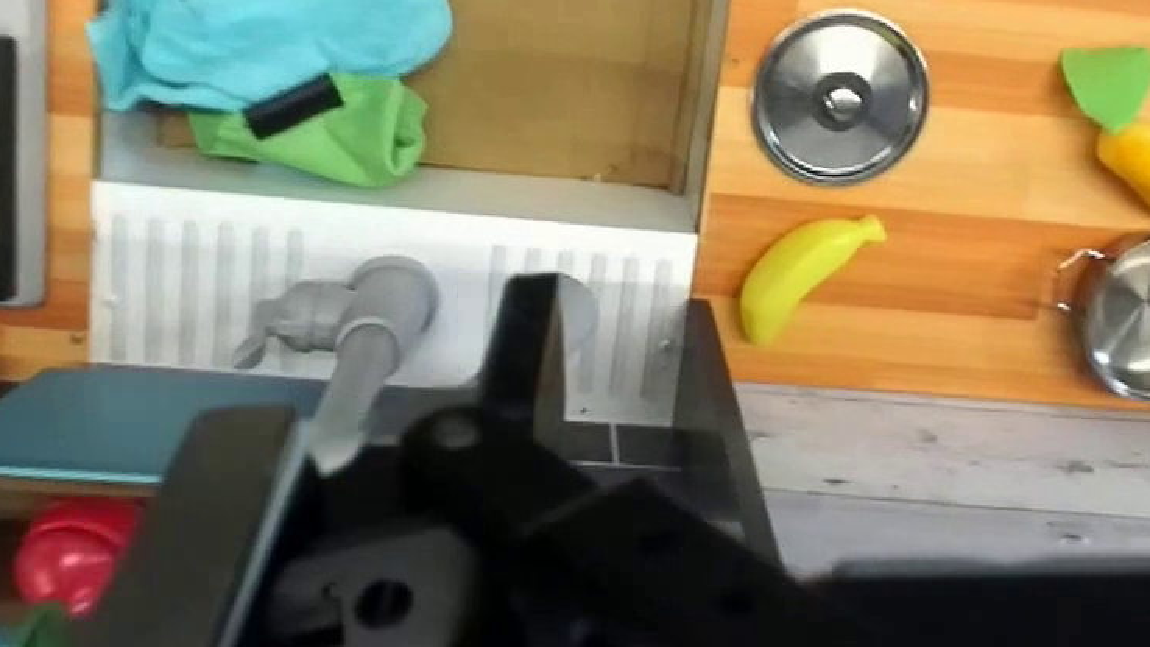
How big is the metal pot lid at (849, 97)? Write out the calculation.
Physical size ≈ 9.6 cm
Edge pixels: (753, 97), (927, 97)
Size in the image = 927 − 753 = 174 px
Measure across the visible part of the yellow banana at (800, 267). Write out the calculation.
Physical size ≈ 8.3 cm
Edge pixels: (741, 321), (852, 220)
Size in the image = √((852 − 741)² + (321 − 220)²) = 150 px
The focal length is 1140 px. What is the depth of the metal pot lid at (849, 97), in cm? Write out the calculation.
Depth = focal length × physical size / size in the image = 1140 × 9.6 / 174 = 62.9 cm
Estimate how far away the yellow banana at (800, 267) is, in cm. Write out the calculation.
Depth = focal length × physical size / size in the image = 1140 × 8.3 / 150 = 63.1 cm
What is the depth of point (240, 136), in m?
0.616
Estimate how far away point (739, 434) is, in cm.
53.1
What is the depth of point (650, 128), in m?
0.713
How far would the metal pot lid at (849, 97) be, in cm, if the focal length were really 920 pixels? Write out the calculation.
Depth = focal length × physical size / size in the image = 920 × 9.6 / 174 = 50.8 cm
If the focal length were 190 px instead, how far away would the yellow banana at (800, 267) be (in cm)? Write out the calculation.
Depth = focal length × physical size / size in the image = 190 × 8.3 / 150 = 10.5 cm
